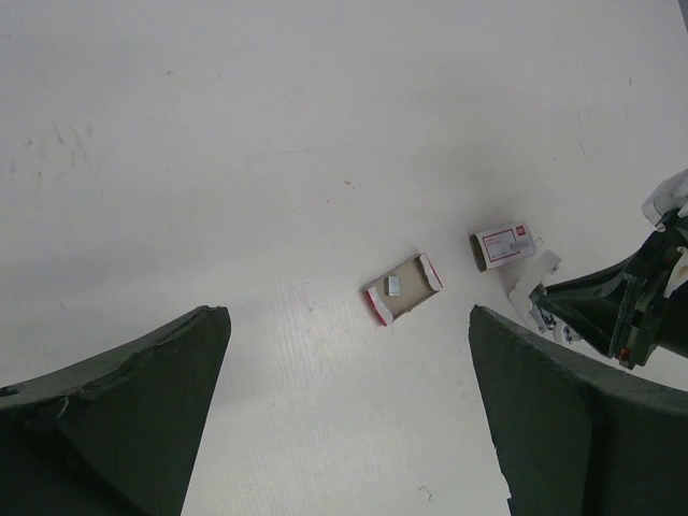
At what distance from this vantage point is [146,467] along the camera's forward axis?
9.4 centimetres

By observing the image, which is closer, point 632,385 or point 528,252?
point 632,385

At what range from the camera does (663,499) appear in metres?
0.06

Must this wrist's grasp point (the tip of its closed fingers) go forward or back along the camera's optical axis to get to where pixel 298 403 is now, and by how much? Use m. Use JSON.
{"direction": "forward", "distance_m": 0.198}

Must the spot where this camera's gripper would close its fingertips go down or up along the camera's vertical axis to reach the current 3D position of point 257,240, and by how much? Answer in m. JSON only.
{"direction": "up", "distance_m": 0.037}

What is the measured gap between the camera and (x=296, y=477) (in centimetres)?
33.9

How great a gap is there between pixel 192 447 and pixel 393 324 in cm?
28.2

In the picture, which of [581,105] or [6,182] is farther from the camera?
[581,105]

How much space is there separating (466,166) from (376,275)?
0.524 ft

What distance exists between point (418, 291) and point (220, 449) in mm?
218

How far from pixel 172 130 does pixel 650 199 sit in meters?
0.36

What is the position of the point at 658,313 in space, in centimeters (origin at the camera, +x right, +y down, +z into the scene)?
(22.5, 3.7, 29.9)

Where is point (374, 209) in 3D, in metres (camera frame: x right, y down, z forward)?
(0.028, -0.050, 0.398)

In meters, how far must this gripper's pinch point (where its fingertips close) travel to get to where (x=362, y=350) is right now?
0.23

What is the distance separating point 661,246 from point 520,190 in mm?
189

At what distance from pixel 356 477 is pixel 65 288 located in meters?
0.27

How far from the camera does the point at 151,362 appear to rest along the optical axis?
96 millimetres

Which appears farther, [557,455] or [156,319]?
[156,319]

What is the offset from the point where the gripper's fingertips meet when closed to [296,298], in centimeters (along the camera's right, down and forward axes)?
(-4.1, 1.3, 21.0)

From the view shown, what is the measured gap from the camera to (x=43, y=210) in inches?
11.88

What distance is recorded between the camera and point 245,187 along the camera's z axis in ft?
1.17

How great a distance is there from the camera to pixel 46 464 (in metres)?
0.06

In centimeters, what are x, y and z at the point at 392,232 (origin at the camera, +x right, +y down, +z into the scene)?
(4.6, -2.8, 40.1)

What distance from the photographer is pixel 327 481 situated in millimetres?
347

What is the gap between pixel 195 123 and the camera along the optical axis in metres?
0.35

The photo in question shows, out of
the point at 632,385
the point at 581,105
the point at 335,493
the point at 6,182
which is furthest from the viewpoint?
the point at 581,105

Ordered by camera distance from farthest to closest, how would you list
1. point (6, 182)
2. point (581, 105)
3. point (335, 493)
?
point (581, 105) > point (335, 493) > point (6, 182)
